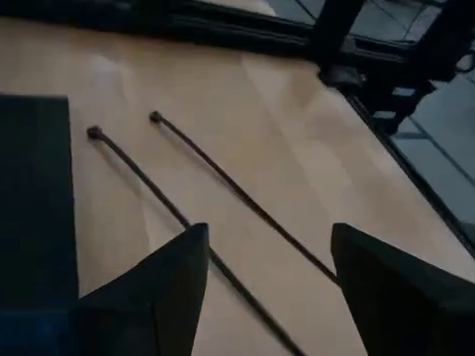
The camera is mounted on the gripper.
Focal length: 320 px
The side of the gripper that the wide flat black bar near <14, 198> is on is the left.
Only counting the approach direction, the wide flat black bar near <14, 198> is forward of the fingertip plane by 5.7 cm.
